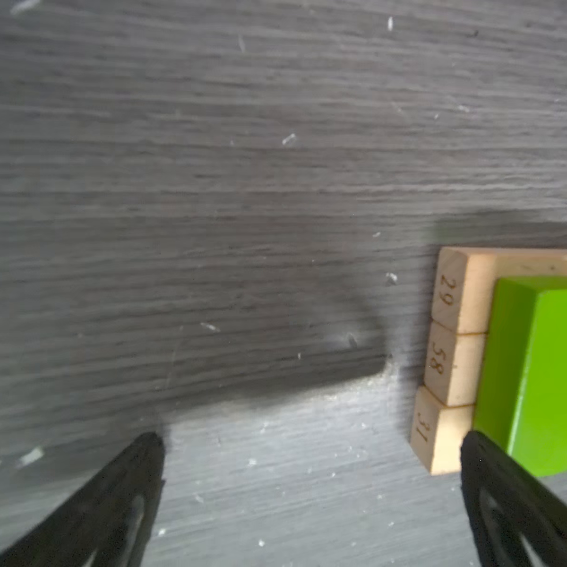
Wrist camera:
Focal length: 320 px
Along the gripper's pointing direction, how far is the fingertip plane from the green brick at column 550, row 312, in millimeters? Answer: Something like 14 mm.
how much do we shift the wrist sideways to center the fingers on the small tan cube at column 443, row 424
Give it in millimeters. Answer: About 48 mm right, I think.
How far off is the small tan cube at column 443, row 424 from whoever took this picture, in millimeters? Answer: Somewhere near 109 mm.
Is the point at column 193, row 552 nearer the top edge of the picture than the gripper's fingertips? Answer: No.
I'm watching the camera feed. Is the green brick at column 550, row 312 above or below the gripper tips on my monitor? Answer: In the camera image, the green brick at column 550, row 312 is above the gripper tips.
